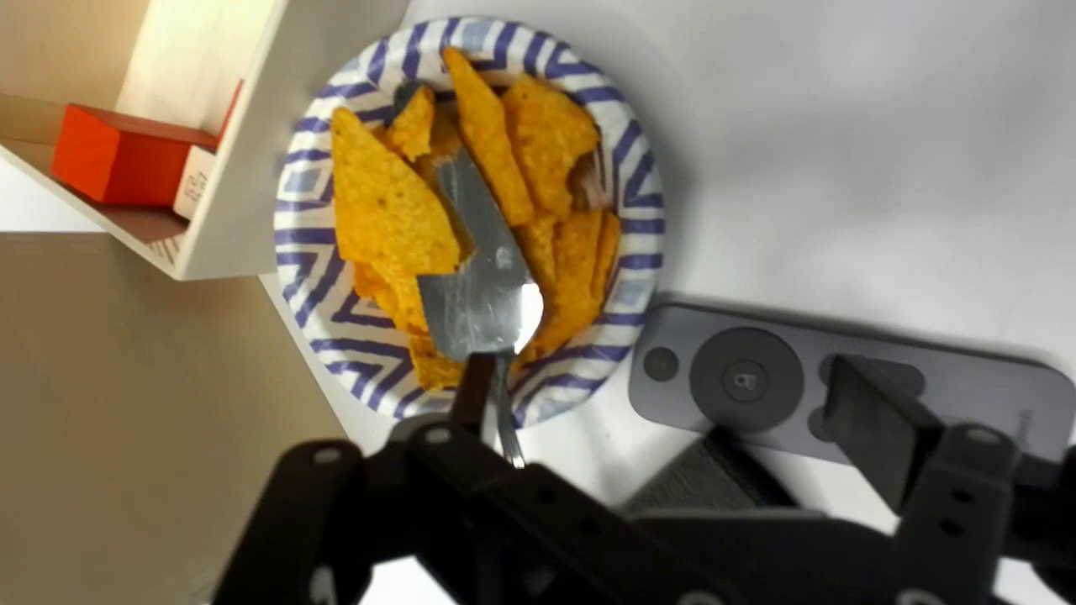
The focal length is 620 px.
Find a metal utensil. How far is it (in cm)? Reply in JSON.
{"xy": [480, 301], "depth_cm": 21.4}
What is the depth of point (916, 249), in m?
0.21
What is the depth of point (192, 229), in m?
0.22
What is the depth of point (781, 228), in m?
0.22
